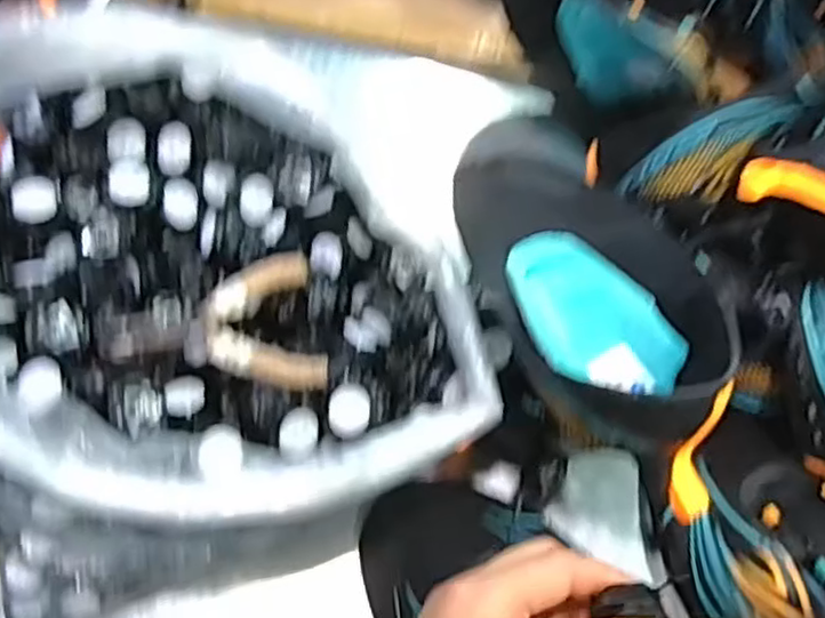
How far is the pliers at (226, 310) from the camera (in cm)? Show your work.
Opposite edges: (101, 327), (306, 285)
Real size parallel to the image plane ≈ 10.3 cm
Size in pixels = √((306 - 101)² + (327 - 285)²) = 209 px
Focal length ≈ 760 px
Distance from the camera = focal length × real size / size in pixels = 760 × 10.3 / 209 = 37.5 cm
